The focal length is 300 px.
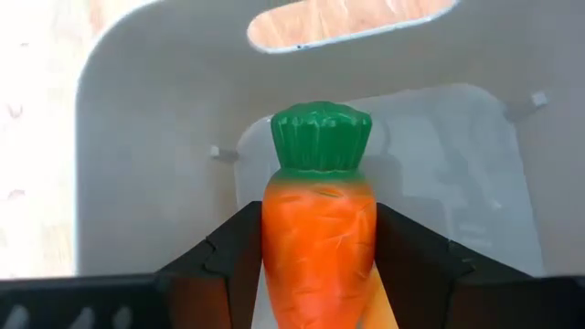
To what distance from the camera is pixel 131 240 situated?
0.08 meters

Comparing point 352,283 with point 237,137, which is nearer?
point 352,283

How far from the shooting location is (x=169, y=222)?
97mm

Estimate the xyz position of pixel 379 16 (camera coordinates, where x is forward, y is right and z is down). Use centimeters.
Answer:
(13.3, 3.8, -6.8)

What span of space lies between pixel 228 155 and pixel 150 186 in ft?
0.15

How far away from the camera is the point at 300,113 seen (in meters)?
0.09

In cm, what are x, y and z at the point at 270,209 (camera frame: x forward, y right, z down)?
(8.9, -0.7, 1.3)

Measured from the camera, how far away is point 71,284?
0.113ft

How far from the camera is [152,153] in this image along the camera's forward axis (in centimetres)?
9.2

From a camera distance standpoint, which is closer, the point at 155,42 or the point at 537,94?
the point at 155,42

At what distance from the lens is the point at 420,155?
0.12m

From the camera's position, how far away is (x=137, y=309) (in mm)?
35

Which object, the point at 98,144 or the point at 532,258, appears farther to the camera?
the point at 532,258

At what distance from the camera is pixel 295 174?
0.09m

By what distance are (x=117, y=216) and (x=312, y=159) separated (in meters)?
0.06

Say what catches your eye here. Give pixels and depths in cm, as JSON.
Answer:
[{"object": "orange carrot", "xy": [318, 247], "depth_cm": 8.3}]

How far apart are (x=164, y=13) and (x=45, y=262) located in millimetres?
166

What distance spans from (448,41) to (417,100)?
32mm
